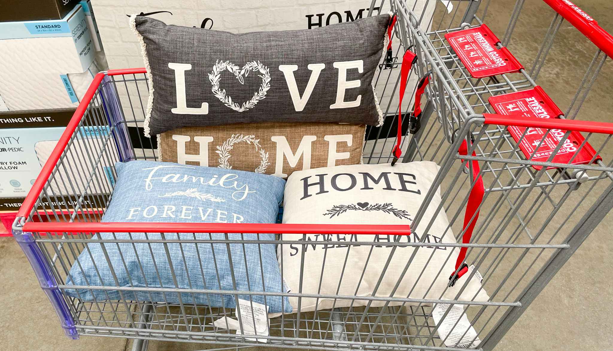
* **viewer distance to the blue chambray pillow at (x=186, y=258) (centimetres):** 124.8
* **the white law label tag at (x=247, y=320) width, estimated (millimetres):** 91
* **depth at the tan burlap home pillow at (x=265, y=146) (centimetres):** 149.4
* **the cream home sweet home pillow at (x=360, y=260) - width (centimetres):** 46.9
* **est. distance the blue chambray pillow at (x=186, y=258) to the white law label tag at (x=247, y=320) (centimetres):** 21.4
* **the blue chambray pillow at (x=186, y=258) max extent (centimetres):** 46.0
